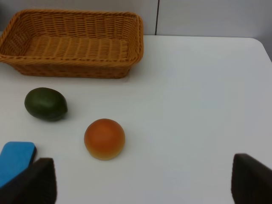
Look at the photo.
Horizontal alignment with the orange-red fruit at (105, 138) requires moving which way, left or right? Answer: Left.
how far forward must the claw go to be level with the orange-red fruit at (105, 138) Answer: 244 millimetres.
